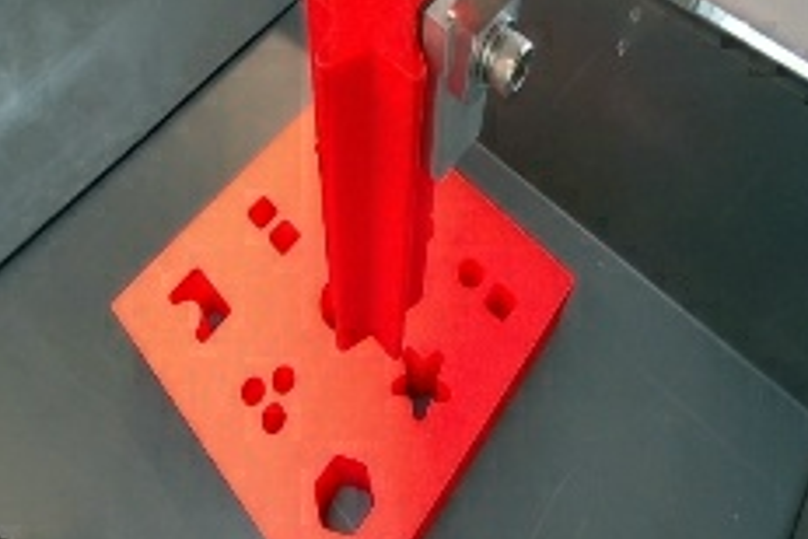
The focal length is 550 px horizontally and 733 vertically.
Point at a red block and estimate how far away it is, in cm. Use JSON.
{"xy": [232, 320], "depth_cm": 36.8}
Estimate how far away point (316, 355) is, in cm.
35.5
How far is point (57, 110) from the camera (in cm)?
45.8
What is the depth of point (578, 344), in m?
0.407
